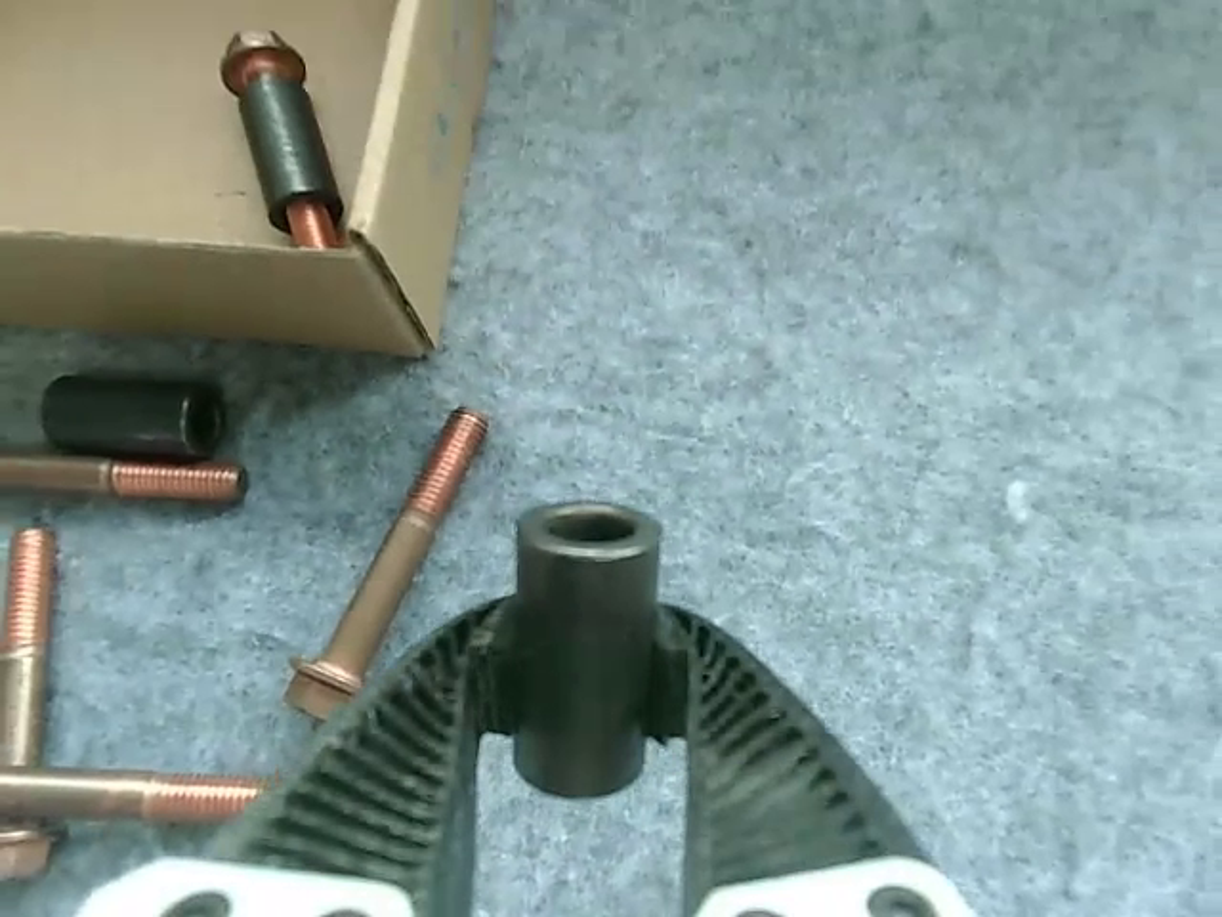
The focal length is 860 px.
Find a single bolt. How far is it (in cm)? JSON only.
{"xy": [392, 562], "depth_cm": 18.9}
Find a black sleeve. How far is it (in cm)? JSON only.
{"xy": [583, 660], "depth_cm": 10.8}
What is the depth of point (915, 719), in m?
0.185
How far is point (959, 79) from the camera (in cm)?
23.2
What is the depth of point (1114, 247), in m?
0.216
